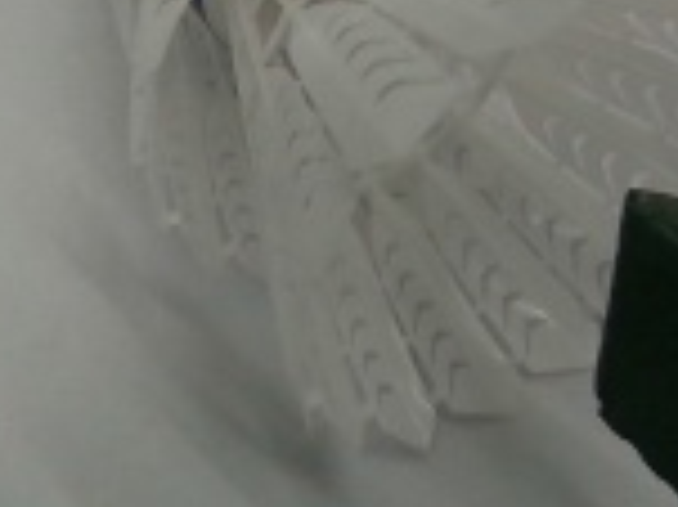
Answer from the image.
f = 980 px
Measured from the camera, the point at (446, 410) is 0.127 m away.
The estimated depth of the point at (136, 446) from the camera is 0.122 m.
The camera sees the point at (527, 226) at a depth of 0.141 m.
Looking through the camera, the point at (132, 253) is about 0.136 m away.
The distance between the lens and the point at (419, 365) is 0.130 m.
The distance from the point at (446, 410) to the point at (527, 226) is 0.030 m.
Relative to the camera, the point at (199, 338) sits at a depth of 0.130 m.
Looking through the camera, the point at (47, 168) is about 0.142 m away.
